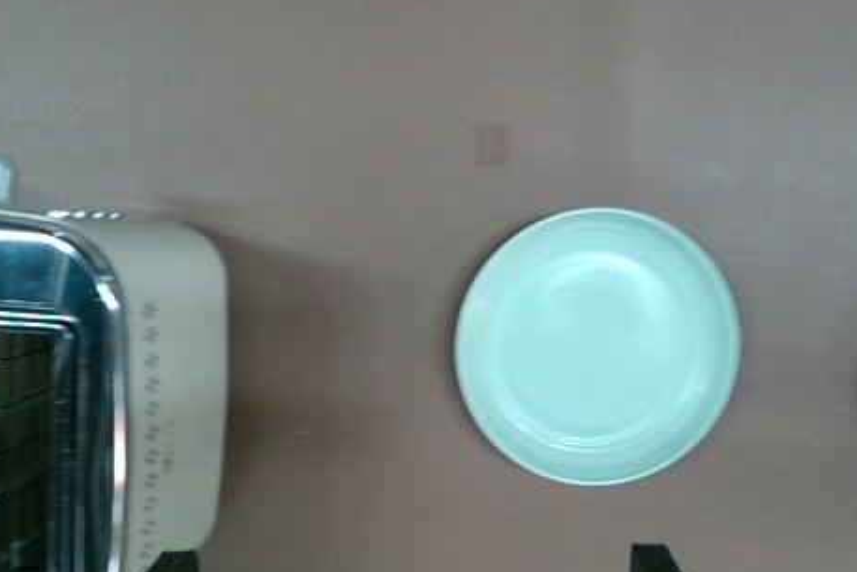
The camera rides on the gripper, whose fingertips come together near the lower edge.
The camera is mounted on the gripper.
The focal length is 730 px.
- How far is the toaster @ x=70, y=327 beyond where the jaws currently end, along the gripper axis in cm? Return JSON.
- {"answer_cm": 18.5}
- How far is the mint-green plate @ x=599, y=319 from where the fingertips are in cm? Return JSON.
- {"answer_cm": 38.2}
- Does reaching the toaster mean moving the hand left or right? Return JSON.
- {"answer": "left"}
